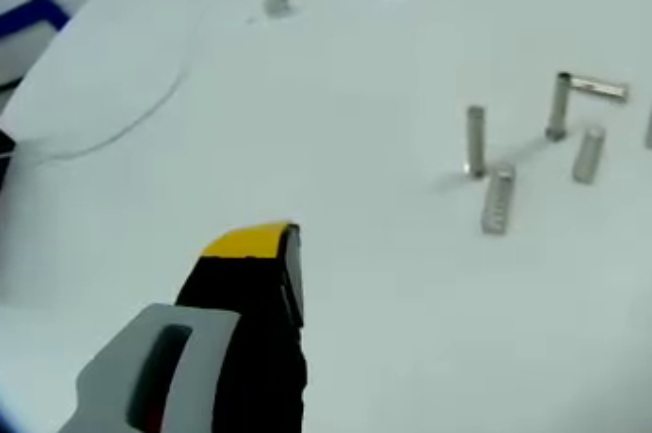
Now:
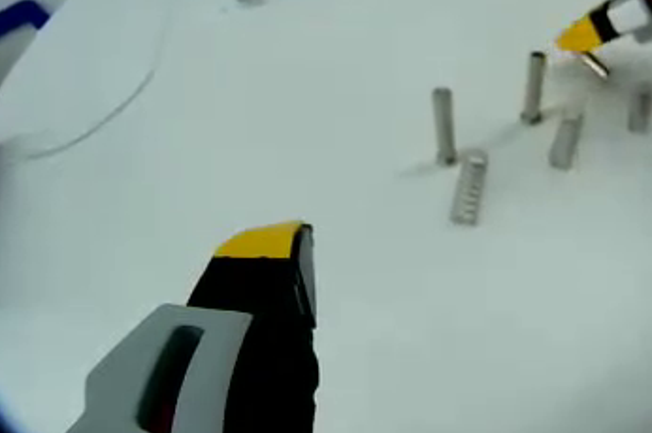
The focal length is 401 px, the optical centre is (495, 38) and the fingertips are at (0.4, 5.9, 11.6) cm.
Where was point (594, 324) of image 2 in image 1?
[612, 327]
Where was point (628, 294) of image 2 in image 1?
[644, 299]
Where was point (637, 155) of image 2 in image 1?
out of view
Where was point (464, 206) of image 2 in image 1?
[493, 217]
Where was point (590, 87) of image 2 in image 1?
[612, 105]
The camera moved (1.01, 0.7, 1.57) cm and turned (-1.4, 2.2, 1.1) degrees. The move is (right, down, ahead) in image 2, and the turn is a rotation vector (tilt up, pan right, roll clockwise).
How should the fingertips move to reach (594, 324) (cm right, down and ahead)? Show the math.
Same point in image 1: (612, 327)
Lens distortion: too large to triangulate
Depth ≈ 16.1 cm
Right of the camera ≈ 5.0 cm
Down from the camera ≈ 14.6 cm
Offset = (right, down, depth) − fingertips = (5.0, 14.6, 16.1) − (0.4, 5.9, 11.6) = (4.6, 8.7, 4.5) cm
Would the fingertips close on that exact spot? no
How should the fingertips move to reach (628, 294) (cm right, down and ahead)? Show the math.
Same point in image 1: (644, 299)
Lens distortion: too large to triangulate
Depth ≈ 17.5 cm
Right of the camera ≈ 7.1 cm
Down from the camera ≈ 13.8 cm
Offset = (right, down, depth) − fingertips = (7.1, 13.8, 17.5) − (0.4, 5.9, 11.6) = (6.7, 7.9, 5.9) cm
Would the fingertips close on that exact spot? no
